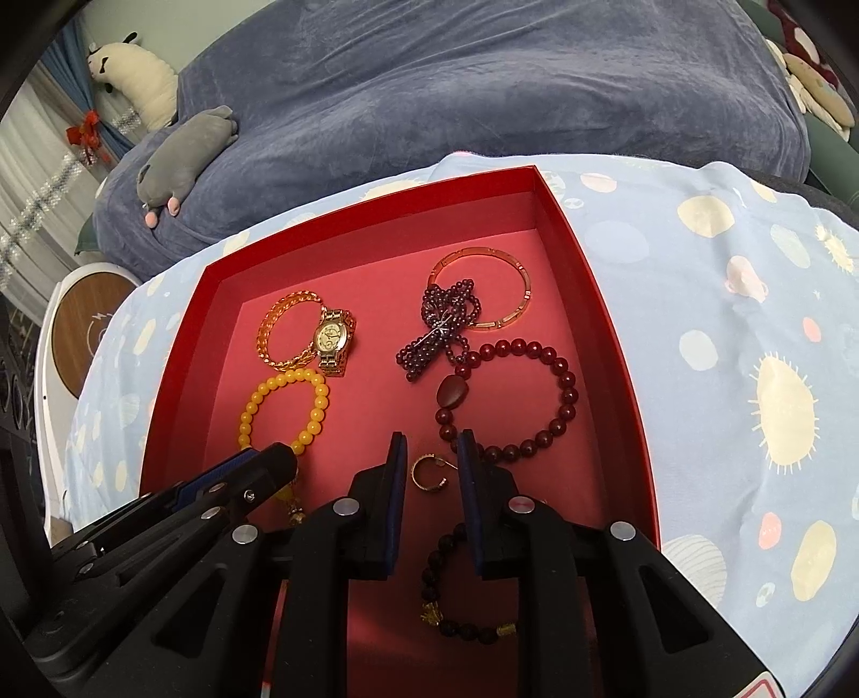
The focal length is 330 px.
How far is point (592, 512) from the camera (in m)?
0.115
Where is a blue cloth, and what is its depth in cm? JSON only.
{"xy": [341, 95], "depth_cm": 65.6}
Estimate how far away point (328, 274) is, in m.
0.223
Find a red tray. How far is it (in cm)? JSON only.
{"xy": [368, 255], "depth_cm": 21.1}
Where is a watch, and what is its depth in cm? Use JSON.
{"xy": [332, 337], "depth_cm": 17.7}
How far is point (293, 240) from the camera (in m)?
0.196
